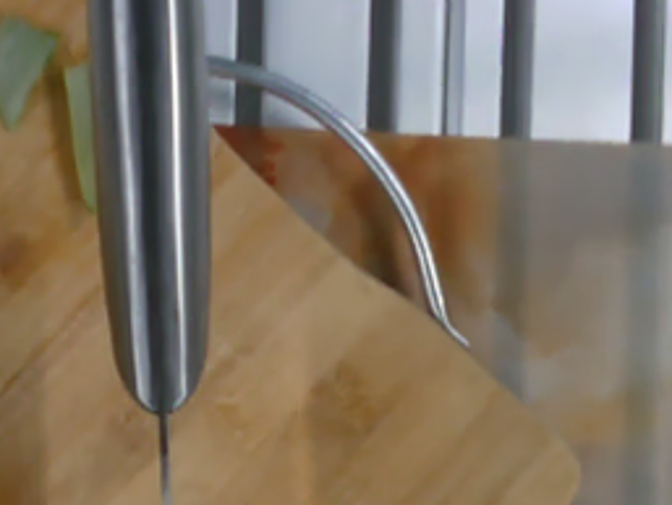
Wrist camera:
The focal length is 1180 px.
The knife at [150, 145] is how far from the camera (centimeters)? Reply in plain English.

The camera is separated from the knife at [150, 145] by 16.3 cm.

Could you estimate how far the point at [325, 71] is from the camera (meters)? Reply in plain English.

The range from the camera to the point at [325, 71] is 0.361 m.

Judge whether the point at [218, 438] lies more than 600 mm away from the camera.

no

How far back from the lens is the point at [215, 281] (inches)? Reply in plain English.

The distance from the camera to the point at [215, 281] is 13.1 in.

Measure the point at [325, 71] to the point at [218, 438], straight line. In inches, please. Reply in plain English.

The real-world distance between the point at [325, 71] and the point at [218, 438] is approximately 4.5 in.

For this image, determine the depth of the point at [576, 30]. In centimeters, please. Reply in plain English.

The point at [576, 30] sits 37.5 cm from the camera.

